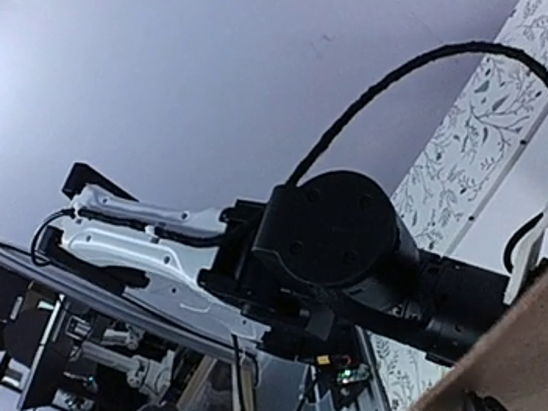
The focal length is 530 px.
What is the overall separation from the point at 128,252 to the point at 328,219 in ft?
0.68

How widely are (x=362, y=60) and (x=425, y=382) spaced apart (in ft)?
1.53

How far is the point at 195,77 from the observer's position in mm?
766

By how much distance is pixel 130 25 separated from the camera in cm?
72.4

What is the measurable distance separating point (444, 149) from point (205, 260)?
47.2 cm

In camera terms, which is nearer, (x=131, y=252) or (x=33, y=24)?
(x=131, y=252)

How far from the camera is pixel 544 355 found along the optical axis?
0.09 meters

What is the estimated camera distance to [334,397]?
68.4 centimetres

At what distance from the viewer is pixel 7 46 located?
72.6 cm

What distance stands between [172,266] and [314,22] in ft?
1.62

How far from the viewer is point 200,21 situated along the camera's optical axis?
728mm

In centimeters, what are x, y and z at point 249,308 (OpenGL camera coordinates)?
(-1.6, -6.5, -33.3)

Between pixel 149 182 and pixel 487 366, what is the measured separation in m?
0.79

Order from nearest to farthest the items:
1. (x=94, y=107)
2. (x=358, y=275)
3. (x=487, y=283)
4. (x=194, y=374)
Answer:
(x=358, y=275) < (x=487, y=283) < (x=94, y=107) < (x=194, y=374)

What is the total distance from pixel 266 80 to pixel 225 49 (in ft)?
0.25

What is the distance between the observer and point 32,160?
0.81 m

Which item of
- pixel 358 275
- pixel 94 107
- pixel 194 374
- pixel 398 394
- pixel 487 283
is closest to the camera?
pixel 358 275

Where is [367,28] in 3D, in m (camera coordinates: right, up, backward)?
(0.136, 0.258, -0.742)

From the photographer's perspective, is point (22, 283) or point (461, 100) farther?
point (22, 283)

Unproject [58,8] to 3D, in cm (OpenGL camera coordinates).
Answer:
(-32.3, 28.2, -70.6)

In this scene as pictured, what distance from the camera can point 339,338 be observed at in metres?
0.71

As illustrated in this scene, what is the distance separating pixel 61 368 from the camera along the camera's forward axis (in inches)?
45.87

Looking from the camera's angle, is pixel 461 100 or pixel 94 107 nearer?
pixel 461 100
